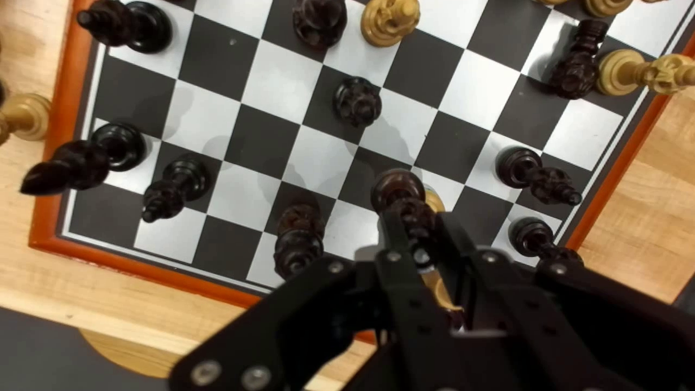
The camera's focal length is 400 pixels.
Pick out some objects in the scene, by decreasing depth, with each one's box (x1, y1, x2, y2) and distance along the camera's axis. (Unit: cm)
chessboard: [30, 0, 695, 305]; 25.2 cm
light wooden chess piece: [0, 93, 50, 145]; 24.5 cm
light wooden chess piece: [597, 49, 695, 96]; 23.8 cm
light wooden chess piece: [361, 0, 420, 47]; 19.3 cm

